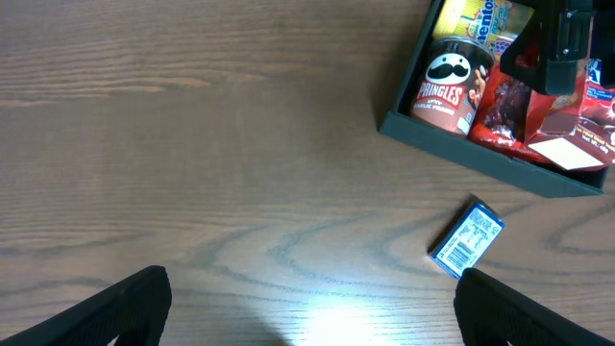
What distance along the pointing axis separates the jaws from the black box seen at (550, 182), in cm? 18.7
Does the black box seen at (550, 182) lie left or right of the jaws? right
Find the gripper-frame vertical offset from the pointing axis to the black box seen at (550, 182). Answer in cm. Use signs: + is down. 6.3
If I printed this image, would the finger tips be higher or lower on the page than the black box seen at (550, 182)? lower
